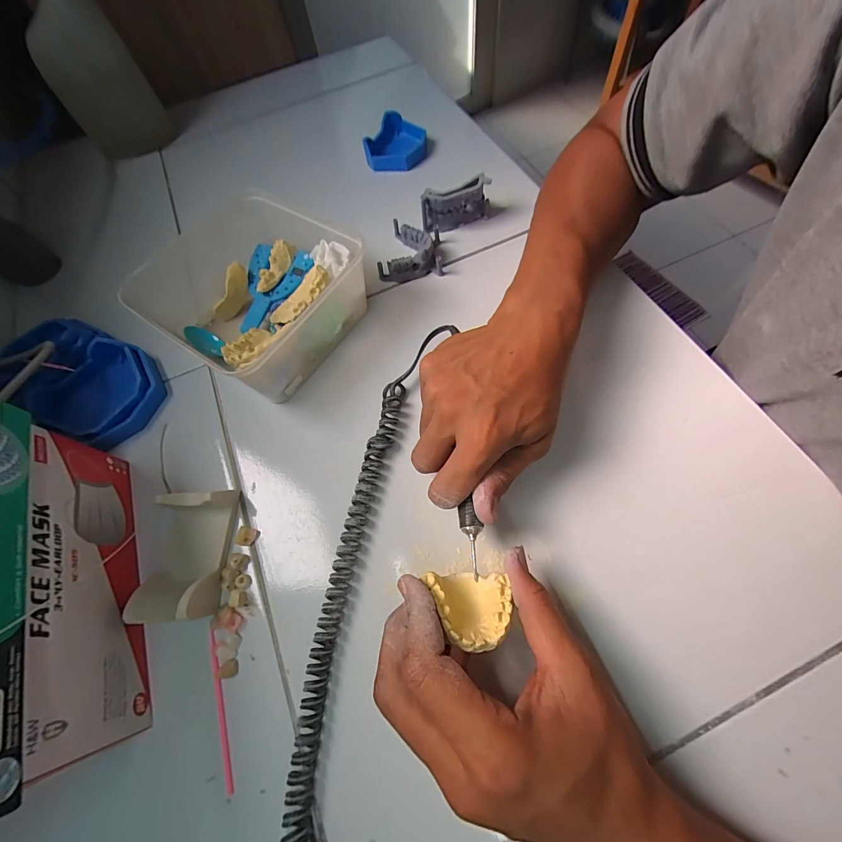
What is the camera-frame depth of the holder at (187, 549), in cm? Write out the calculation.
Opposite edges: (195, 492), (169, 622)
Physical size parallel to the image plane ~ 9.6 cm
Size in the image = sqrt((195 - 169)**2 + (622 - 492)**2) = 133 px
Focal length ~ 370 px
Depth = focal length * physical size / size in the image = 370 * 9.6 / 133 = 26.7 cm
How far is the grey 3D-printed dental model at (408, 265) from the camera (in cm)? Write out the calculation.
Opposite edges: (377, 264), (442, 263)
Physical size parallel to the image plane ~ 6.8 cm
Size in the image = sqrt((442 - 377)**2 + (264 - 263)**2) = 65 px
Depth = focal length * physical size / size in the image = 370 * 6.8 / 65 = 38.7 cm
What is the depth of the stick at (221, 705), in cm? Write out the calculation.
Opposite edges: (212, 629), (231, 797)
Physical size parallel to the image plane ~ 10.8 cm
Size in the image = sqrt((231 - 212)**2 + (797 - 629)**2) = 169 px
Depth = focal length * physical size / size in the image = 370 * 10.8 / 169 = 23.6 cm
